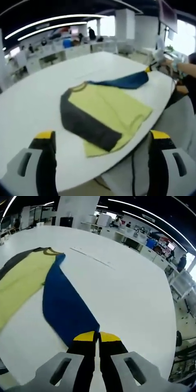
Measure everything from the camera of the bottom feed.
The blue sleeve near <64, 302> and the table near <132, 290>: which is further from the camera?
the table

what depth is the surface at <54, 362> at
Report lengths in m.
around 0.046 metres

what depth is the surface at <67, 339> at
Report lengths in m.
around 0.164 metres

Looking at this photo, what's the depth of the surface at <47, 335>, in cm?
around 15.9 centimetres

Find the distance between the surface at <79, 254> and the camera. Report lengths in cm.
around 41.6 centimetres

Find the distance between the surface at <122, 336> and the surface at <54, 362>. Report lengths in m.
around 0.195 metres

